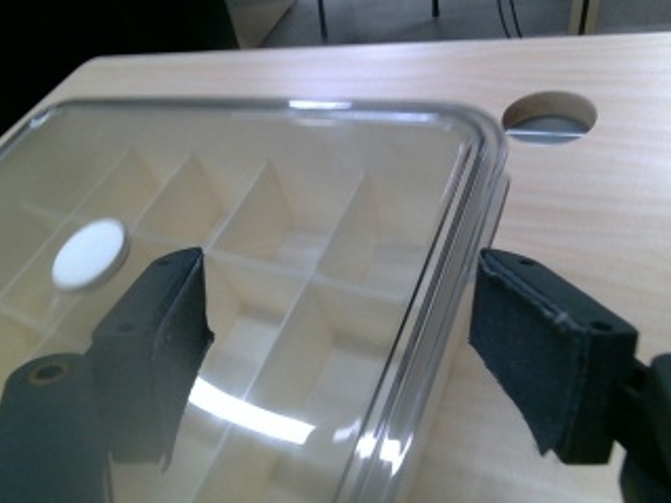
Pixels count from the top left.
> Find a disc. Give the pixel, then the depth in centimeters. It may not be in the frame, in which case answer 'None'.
<87, 254>, 18.2 cm
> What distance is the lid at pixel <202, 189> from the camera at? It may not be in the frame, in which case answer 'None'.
27.7 cm
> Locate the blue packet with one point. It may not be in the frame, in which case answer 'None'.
None
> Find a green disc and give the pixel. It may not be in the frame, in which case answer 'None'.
None
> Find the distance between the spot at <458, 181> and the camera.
15.9 cm
